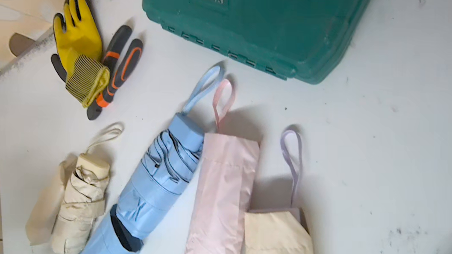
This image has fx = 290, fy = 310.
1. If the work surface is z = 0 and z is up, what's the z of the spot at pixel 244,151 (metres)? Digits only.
0.030
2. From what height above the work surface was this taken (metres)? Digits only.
0.304
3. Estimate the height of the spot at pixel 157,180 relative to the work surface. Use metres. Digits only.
0.039
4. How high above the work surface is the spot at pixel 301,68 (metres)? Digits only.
0.052
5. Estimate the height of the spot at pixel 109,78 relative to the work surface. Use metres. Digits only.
0.018
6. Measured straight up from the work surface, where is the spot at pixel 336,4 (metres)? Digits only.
0.056
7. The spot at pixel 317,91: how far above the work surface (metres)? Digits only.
0.000
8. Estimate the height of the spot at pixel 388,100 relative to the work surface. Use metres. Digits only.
0.000
